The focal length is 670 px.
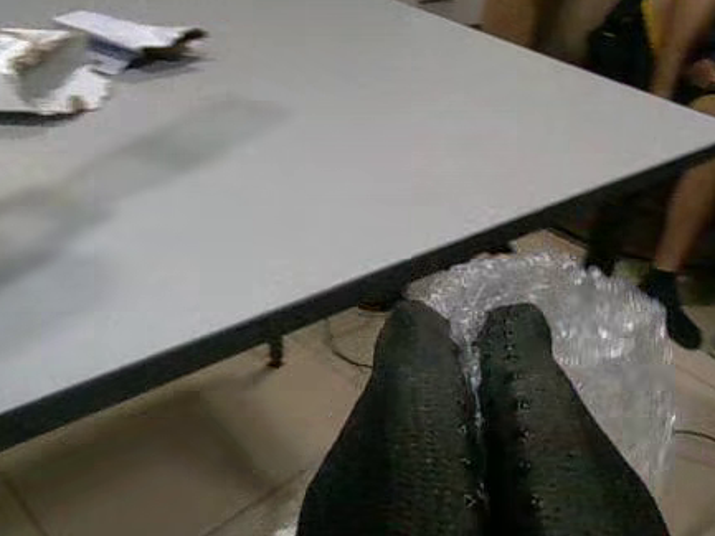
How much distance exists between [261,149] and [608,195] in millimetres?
234

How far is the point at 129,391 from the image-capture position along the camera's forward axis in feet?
0.884

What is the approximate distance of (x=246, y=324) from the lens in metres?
0.293

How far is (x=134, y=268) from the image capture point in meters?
0.322

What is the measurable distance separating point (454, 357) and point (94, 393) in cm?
21.4

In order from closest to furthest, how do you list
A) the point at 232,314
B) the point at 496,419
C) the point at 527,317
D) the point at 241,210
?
the point at 496,419
the point at 527,317
the point at 232,314
the point at 241,210

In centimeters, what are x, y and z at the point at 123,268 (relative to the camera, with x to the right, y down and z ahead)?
(-10.9, 0.0, 32.1)

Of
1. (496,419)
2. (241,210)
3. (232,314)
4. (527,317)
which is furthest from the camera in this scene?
(241,210)

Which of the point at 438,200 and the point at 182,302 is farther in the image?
the point at 438,200

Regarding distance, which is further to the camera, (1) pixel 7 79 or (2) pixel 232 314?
(1) pixel 7 79

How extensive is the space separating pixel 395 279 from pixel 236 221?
0.093 meters

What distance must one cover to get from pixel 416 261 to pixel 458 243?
3.2 cm

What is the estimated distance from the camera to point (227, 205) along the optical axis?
379 millimetres

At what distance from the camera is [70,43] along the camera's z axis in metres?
0.475

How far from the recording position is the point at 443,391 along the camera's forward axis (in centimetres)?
7.0

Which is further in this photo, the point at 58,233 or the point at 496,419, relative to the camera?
the point at 58,233

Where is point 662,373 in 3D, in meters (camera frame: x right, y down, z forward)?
(0.058, 0.020, 0.122)

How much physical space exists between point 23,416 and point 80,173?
18.7 cm

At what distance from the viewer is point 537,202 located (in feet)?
1.336

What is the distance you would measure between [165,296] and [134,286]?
16 mm

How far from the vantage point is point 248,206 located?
379mm

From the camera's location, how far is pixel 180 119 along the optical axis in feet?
1.545

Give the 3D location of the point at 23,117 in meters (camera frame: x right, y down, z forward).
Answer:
(-0.213, -0.097, 0.449)
